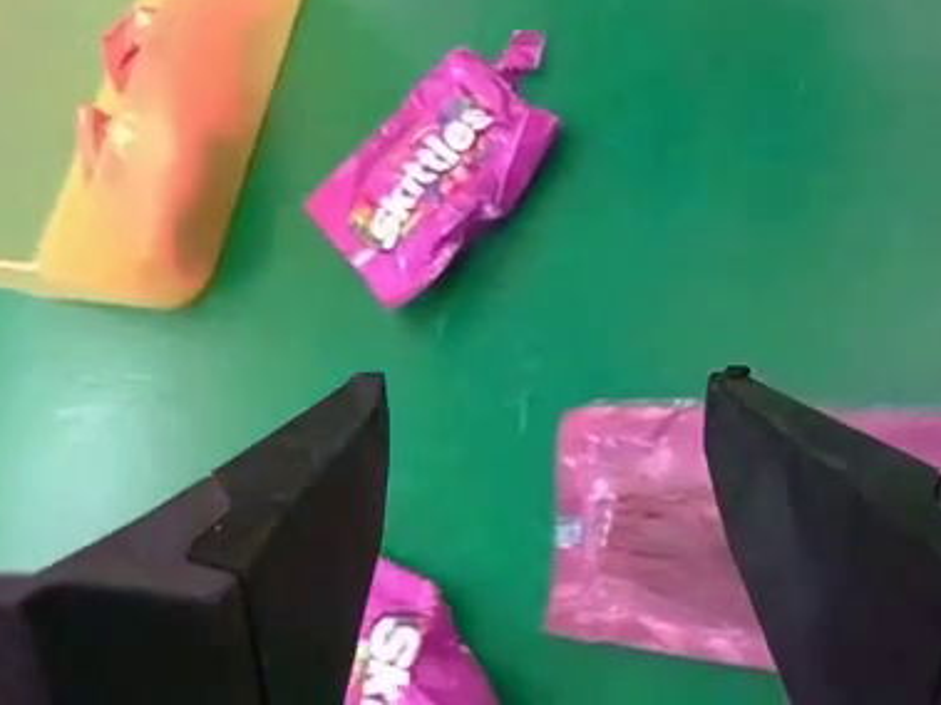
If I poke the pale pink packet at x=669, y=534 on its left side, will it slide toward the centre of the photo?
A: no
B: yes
A: no
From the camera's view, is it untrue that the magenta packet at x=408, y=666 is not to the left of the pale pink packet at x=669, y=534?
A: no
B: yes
B: yes
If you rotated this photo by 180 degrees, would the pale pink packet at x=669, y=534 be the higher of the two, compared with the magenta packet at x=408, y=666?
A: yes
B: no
B: no
